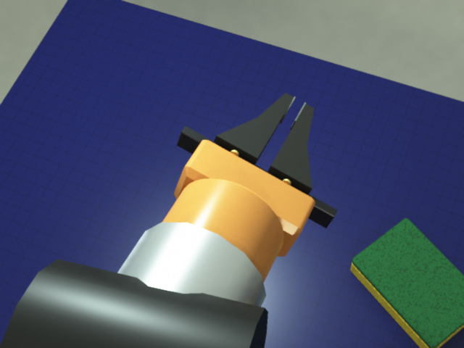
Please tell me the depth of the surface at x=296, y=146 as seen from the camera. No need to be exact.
Around 466 millimetres.
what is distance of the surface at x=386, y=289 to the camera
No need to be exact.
Around 642 millimetres.
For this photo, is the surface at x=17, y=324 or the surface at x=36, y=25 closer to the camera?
The surface at x=17, y=324.
